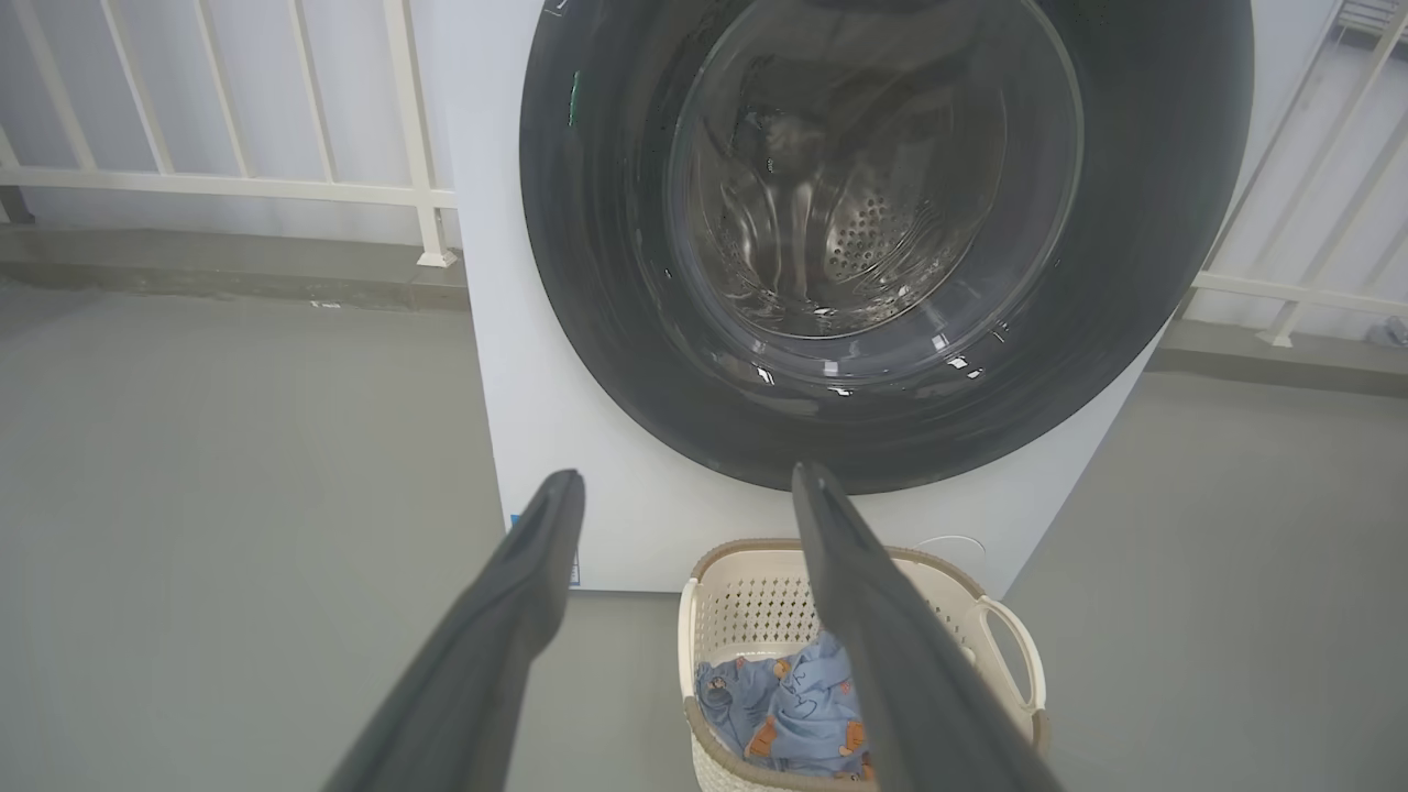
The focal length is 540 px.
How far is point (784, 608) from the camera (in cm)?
59.7
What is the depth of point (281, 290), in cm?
119.9
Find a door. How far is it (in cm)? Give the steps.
Location: (594, 275)
Edge pixels: (531, 247), (1210, 247)
Apparent size = 1210 - 531 = 679 px
Real size: about 48.6 cm
Distance from the camera = focal length * real size / apparent size = 540 * 48.6 / 679 = 38.7 cm
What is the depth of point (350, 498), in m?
0.743
